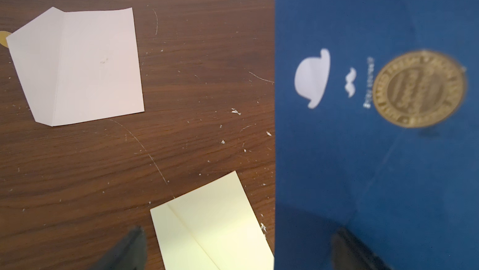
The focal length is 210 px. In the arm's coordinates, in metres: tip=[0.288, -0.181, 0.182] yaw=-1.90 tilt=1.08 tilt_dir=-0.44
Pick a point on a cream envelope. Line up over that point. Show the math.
Cream envelope: at (213, 246)
Going straight down, the gripper lands at: (208, 252)
Gap right in the image ≈ 0.004 m
Gap up in the image ≈ 0.006 m
Image right, in the arm's axes = (cos(yaw), sin(yaw)) = (cos(-1.90), sin(-1.90)) = (-0.323, -0.946)
Image up, in the arm's axes = (-sin(yaw), cos(yaw)) = (0.946, -0.323)
Move = gap right × image right + gap up × image up = 0.004 × (-0.323, -0.946) + 0.006 × (0.946, -0.323) = (0.004, -0.006) m
Goal = tip + move = (0.288, -0.181) + (0.004, -0.006) = (0.292, -0.187) m
Distance to move = √(0.004² + (-0.006)²) = 0.007 m
Lined up before moving (within 0.02 m)? 0.007 < 0.02, so yes
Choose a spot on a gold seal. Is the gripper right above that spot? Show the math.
Gold seal: at (419, 86)
Going straight down, the gripper lands at: (208, 252)
Gap right in the image ≈ 0.047 m
Gap up in the image ≈ 0.033 m
Image right, in the arm's axes = (cos(yaw), sin(yaw)) = (cos(-1.90), sin(-1.90)) = (-0.323, -0.946)
Image up, in the arm's axes = (-sin(yaw), cos(yaw)) = (0.946, -0.323)
Move = gap right × image right + gap up × image up = 0.047 × (-0.323, -0.946) + 0.033 × (0.946, -0.323) = (0.016, -0.055) m
Goal = tip + move = (0.288, -0.181) + (0.016, -0.055) = (0.304, -0.236) m
Distance to move = √(0.016² + (-0.055)²) = 0.057 m
Lined up (within 0.02 m)? 0.057 ≥ 0.02, so no
